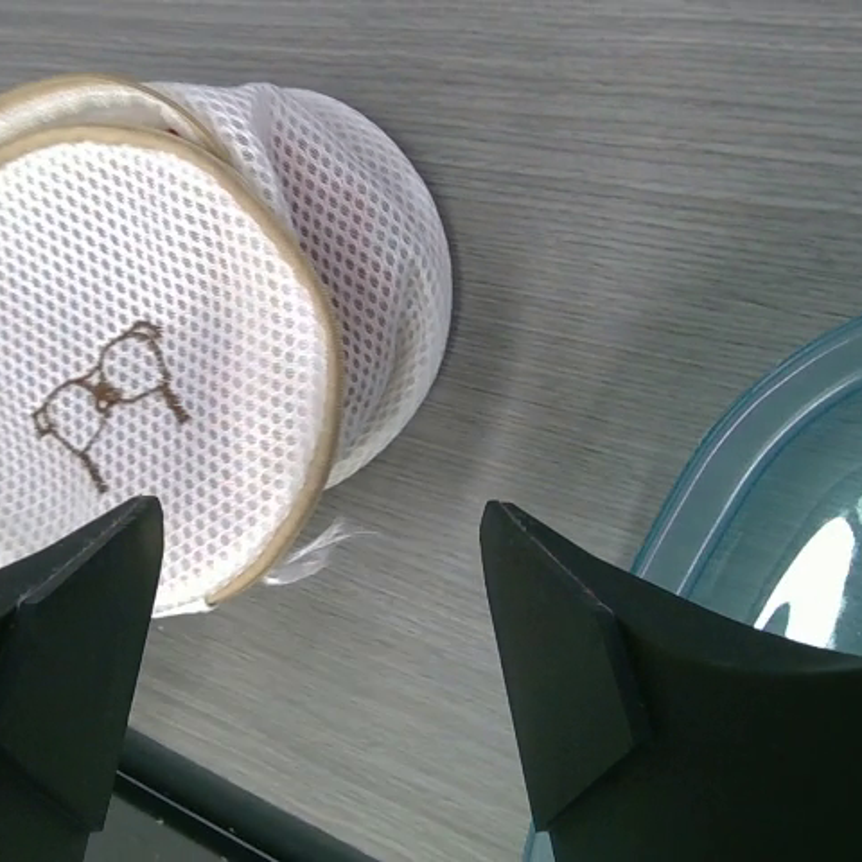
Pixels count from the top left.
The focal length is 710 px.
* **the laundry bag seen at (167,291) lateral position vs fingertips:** Left: 5cm.
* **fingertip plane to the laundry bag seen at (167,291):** 8cm.
